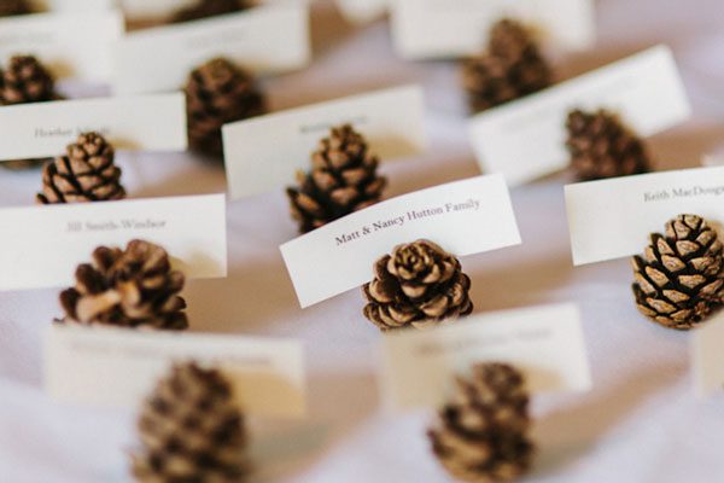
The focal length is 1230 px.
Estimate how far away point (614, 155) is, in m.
0.51
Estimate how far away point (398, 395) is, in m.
0.39
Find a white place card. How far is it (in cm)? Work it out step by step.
Position in the image: (153, 359)
Edge pixels: (45, 359), (303, 373)
Span in the image = sqrt((303 - 45)^2 + (373 - 359)^2) = 258 px
Real span ≈ 8.2 cm
Depth = focal length * real span / span in the image = 1230 * 8.2 / 258 = 39.1 cm
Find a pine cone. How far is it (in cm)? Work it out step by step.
Position in the image: (127, 290)
Edge pixels: (60, 294), (182, 287)
Span in the image = sqrt((182 - 60)^2 + (294 - 287)^2) = 122 px
Real span ≈ 4.1 cm
Depth = focal length * real span / span in the image = 1230 * 4.1 / 122 = 41.3 cm
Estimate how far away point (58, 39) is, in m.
0.52
